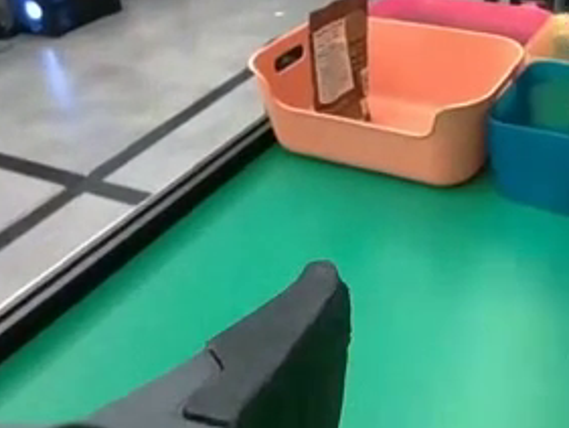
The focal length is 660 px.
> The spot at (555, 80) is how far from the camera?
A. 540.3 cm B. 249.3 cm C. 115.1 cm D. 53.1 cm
D. 53.1 cm
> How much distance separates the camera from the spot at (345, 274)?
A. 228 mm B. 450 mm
B. 450 mm
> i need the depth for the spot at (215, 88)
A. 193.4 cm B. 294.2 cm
B. 294.2 cm
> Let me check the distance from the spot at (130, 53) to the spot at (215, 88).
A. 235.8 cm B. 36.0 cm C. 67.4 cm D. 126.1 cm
C. 67.4 cm
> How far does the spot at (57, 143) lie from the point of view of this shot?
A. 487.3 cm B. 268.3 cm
B. 268.3 cm
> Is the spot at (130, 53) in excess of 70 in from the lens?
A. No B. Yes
B. Yes
